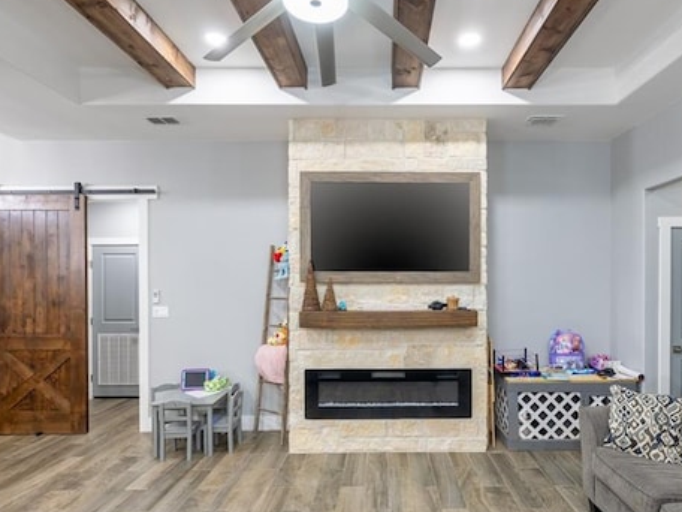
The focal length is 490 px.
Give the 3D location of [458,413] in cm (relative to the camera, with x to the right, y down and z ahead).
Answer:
(99, 133, 403)

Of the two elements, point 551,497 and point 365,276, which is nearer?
point 551,497

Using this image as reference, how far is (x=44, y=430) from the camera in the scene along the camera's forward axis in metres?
4.92

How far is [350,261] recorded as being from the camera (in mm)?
4171

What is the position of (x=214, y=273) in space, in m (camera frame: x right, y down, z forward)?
(-1.19, 0.17, 4.90)

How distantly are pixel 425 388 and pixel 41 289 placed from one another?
3.72 m

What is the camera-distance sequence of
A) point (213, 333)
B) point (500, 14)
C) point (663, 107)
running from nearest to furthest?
point (500, 14), point (663, 107), point (213, 333)

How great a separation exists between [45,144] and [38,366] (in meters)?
2.11

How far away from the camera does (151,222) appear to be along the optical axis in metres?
4.98

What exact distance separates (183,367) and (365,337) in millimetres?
1902

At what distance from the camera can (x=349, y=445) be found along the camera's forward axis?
412cm

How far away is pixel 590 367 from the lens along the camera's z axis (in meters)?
4.33

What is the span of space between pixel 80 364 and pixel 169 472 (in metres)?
1.66

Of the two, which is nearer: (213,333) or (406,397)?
(406,397)

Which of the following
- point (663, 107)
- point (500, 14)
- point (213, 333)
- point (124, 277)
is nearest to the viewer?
point (500, 14)

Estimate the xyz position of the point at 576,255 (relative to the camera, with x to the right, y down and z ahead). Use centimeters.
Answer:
(232, -1, 463)

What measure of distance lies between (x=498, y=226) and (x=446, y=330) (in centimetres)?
128

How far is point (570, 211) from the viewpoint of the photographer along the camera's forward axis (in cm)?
464

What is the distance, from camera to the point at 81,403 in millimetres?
4907

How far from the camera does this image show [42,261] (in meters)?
5.00

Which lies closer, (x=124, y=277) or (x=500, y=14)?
(x=500, y=14)

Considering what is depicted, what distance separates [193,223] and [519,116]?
314cm

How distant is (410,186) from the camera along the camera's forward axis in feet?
13.5
